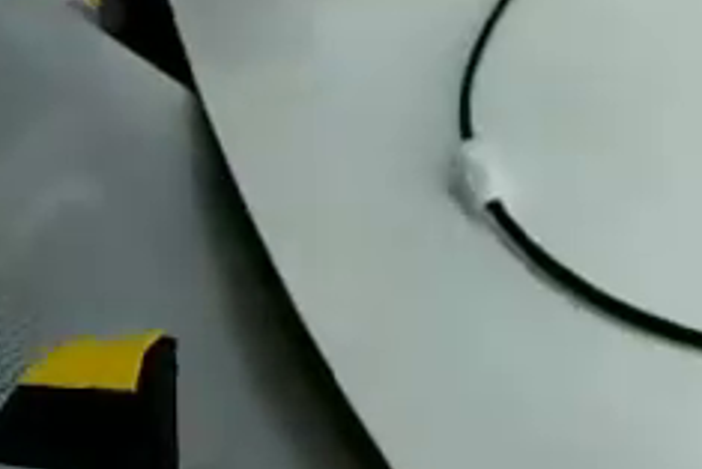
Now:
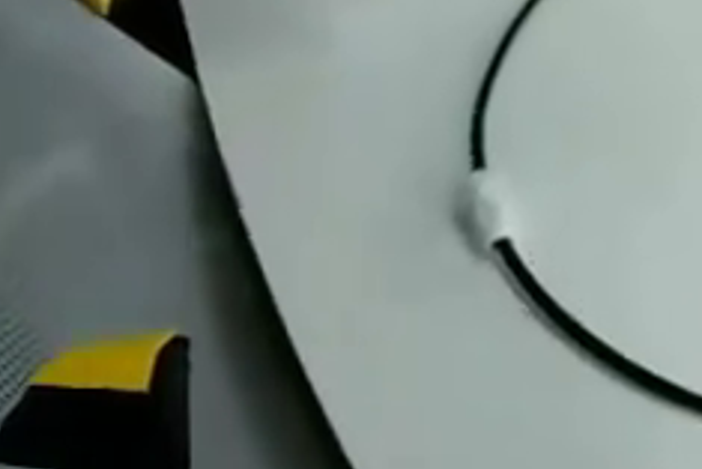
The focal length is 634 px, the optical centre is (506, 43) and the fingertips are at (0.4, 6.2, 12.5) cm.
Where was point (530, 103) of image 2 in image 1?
[514, 82]
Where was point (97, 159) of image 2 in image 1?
[103, 172]
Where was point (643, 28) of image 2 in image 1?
[620, 11]
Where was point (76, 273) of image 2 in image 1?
[91, 268]
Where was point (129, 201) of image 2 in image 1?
[138, 210]
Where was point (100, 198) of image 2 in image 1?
[109, 209]
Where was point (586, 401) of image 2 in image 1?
[580, 344]
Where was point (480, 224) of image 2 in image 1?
[471, 189]
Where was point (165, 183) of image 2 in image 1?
[172, 191]
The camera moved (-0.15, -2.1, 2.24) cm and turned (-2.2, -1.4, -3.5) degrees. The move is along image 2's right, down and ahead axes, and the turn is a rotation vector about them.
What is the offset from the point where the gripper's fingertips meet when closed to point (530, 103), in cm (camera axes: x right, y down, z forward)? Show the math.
In image 1: (514, 82)
Lens distortion: small
Without the rotation = (514, 82) rotated by (2.2, 1.4, 3.5) degrees = (528, 59)
Parallax in y = 59 - 103 = -44 px
Pixels from centre = 59 - 43 = 16 px
Depth = (focal length · move down - pixels from centre · move ahead) / parallax = (634 · (-2.1) - 16 · 2.24) / (-44) = (-1331.4 - 35.84) / (-44) = -1367.24 / (-44) = 31.1 cm
Right of the camera = (x - centre x) · depth / focal length = (530 - 506) · 31.1 / 634 = 1.2 cm
Down from the camera = (y - centre y) · depth / focal length = (103 - 43) · 31.1 / 634 = 2.9 cm
From the fingertips = (right, down, depth) - fingertips = (1.2, 2.9, 31.1) - (0.4, 6.2, 12.5) = (0.8, -3.3, 18.6) cm
Would closing now pinch that exact spot? no
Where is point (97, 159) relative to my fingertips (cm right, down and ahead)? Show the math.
In image 1: (103, 172)
Lens distortion: too large to triangulate
Depth ≈ 26.2 cm
Right of the camera ≈ -20.2 cm
Down from the camera ≈ 5.7 cm
From the fingertips = (right, down, depth) - fingertips = (-20.2, 5.7, 26.2) - (0.4, 6.2, 12.5) = (-20.6, -0.5, 13.7) cm
Would closing now pinch that exact spot? no
